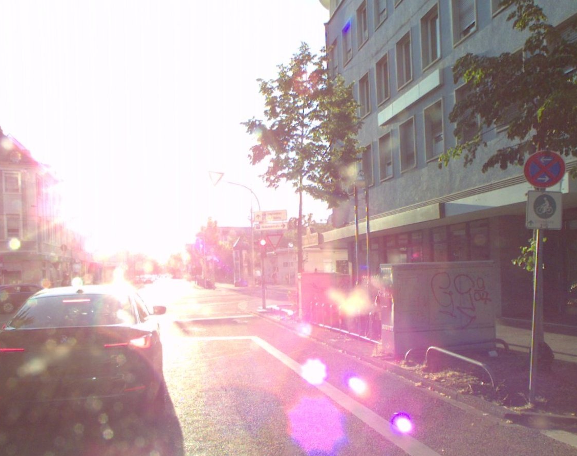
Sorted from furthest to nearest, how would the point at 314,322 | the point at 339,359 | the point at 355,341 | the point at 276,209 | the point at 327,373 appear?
the point at 276,209
the point at 314,322
the point at 355,341
the point at 339,359
the point at 327,373

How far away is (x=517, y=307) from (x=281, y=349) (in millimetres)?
7378

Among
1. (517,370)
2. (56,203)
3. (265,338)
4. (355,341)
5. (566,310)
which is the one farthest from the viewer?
(56,203)

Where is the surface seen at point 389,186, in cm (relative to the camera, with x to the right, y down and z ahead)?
(383, -154, 2044)

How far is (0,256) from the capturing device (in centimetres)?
3550

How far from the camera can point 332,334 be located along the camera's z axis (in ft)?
38.7

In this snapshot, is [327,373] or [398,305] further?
[398,305]

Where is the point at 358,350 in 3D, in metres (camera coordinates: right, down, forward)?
(1.28, 2.35, 9.55)

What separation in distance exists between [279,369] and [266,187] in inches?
364

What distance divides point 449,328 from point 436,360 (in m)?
1.23

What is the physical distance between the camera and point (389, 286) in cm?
913

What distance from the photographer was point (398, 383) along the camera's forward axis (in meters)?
6.98

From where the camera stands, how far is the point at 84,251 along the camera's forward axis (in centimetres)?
6181

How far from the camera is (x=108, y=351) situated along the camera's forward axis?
4.50m

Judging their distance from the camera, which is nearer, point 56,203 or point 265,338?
point 265,338

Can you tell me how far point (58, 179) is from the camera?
5235 centimetres

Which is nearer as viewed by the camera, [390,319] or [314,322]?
[390,319]

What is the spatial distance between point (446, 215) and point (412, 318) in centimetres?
529

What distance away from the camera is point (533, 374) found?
6632mm

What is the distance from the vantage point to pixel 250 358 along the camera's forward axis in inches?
352

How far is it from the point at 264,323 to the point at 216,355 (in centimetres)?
673

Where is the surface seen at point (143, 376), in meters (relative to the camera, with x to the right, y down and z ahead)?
(-1.42, 1.42, 4.55)

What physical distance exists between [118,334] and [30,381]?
88 centimetres
